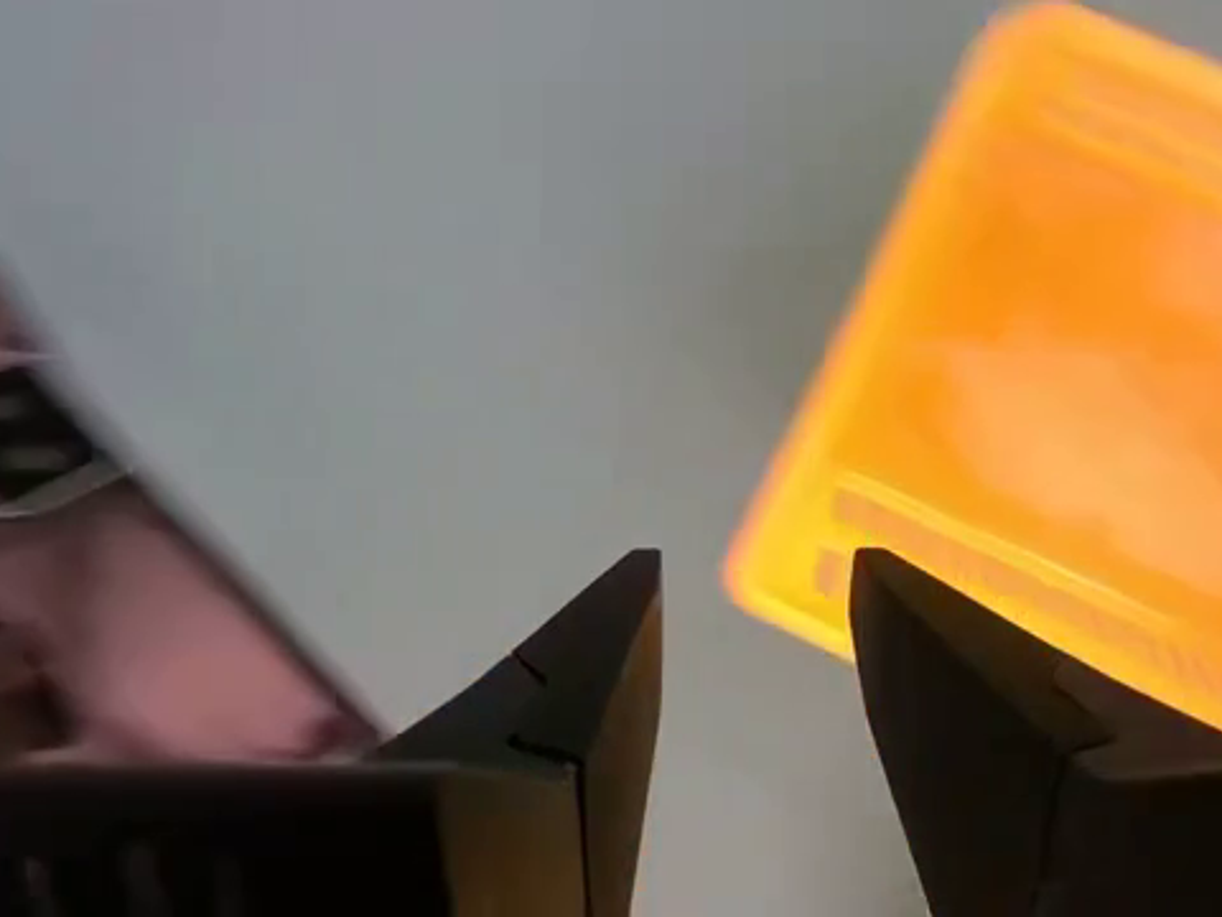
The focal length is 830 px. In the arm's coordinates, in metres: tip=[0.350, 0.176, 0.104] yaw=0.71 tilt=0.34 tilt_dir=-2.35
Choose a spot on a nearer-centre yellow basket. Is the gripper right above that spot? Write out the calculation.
Nearer-centre yellow basket: at (1162, 436)
Going straight down, the gripper lands at: (882, 382)
Gap right in the picture ≈ 0.062 m
Gap up in the picture ≈ -0.008 m
Picture right, in the arm's axes = (cos(yaw), sin(yaw)) = (cos(0.71), sin(0.71)) = (0.758, 0.652)
Picture up, in the arm's axes = (-sin(yaw), cos(yaw)) = (-0.652, 0.758)
Move = gap right × picture right + gap up × picture up = 0.062 × (0.758, 0.652) + (-0.008) × (-0.652, 0.758) = (0.052, 0.034) m
Target = tip + move = (0.350, 0.176) + (0.052, 0.034) = (0.402, 0.210) m
Distance to move = √(0.052² + 0.034²) = 0.062 m
Lined up (within 0.02 m)? 0.062 ≥ 0.02, so no
